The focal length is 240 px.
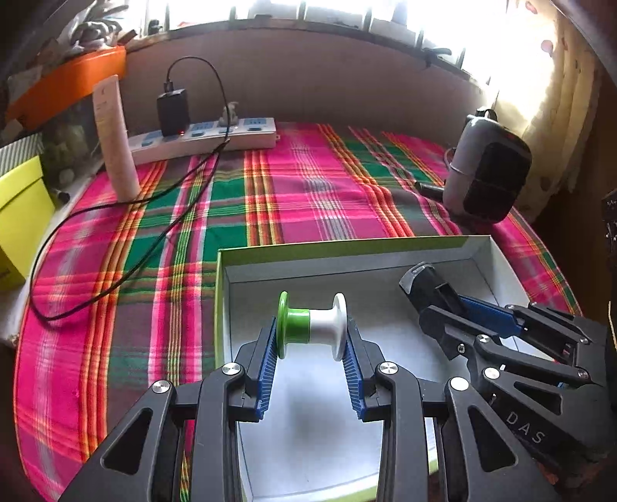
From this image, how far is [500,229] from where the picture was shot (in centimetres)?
26.5

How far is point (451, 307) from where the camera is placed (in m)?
0.128

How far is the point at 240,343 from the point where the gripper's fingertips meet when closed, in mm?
44

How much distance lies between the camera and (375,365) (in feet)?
0.263

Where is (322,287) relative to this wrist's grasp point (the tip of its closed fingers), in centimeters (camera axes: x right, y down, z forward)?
(1.0, -1.7, 3.8)

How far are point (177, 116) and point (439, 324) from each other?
382 mm

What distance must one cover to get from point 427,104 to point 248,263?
0.587 metres

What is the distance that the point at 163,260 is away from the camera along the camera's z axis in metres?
0.167

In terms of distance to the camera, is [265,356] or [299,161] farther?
[299,161]

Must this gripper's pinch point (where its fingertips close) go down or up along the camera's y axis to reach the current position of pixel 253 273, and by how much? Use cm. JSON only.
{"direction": "up", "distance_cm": 2.7}

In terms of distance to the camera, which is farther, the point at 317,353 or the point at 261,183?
the point at 261,183

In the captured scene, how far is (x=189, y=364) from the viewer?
12.3cm

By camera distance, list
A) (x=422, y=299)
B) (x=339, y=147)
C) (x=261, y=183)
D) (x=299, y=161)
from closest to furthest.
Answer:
(x=422, y=299) → (x=261, y=183) → (x=299, y=161) → (x=339, y=147)

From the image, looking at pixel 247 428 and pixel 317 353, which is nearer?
pixel 247 428

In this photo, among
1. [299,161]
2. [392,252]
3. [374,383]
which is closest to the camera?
[374,383]

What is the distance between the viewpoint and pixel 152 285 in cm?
15.2

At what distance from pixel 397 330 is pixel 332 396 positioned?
0.211 ft

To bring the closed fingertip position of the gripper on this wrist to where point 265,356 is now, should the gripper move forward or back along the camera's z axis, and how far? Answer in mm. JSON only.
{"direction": "back", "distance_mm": 43}

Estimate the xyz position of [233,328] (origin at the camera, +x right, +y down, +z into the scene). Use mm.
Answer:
(-47, 42, 142)

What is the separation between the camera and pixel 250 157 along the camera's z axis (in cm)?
28.0

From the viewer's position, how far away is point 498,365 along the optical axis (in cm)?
7.2

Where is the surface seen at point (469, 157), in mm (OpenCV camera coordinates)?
(174, -113, 197)

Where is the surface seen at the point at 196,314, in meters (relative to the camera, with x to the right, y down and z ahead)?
(-0.075, 0.035, 0.145)

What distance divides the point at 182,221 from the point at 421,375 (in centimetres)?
23.1

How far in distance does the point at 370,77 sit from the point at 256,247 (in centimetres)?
48.7

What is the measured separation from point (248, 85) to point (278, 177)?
29.5cm

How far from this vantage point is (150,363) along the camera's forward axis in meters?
0.118
